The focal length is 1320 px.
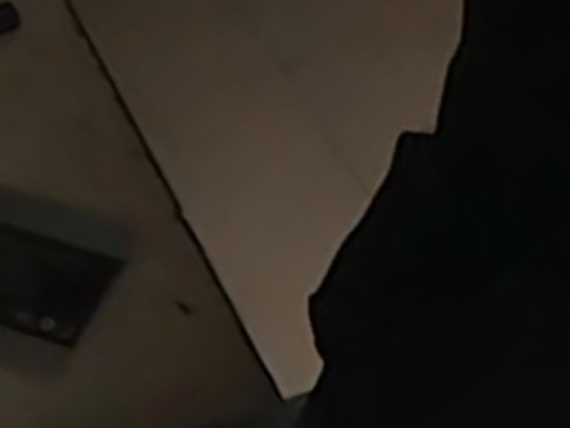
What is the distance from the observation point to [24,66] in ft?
1.760

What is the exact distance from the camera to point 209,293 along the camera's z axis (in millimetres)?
453

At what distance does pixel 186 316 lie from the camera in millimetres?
444

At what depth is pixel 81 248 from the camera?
0.459m

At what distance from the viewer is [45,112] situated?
1.719ft

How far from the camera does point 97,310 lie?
1.445 feet

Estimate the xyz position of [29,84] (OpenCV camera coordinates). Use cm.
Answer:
(-10.4, -5.3, 53.1)

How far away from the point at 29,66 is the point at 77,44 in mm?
22

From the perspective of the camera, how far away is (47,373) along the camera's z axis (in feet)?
1.390

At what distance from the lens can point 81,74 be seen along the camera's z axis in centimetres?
53.5

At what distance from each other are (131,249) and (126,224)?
0.015m

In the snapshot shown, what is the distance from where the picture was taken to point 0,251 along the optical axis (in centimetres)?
45.7

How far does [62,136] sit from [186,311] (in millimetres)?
108

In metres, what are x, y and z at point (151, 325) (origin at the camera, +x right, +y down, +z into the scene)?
(-0.045, 0.037, 0.439)

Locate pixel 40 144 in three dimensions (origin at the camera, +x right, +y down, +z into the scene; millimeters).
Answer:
(-95, -27, 509)

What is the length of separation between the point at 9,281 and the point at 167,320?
0.185 feet
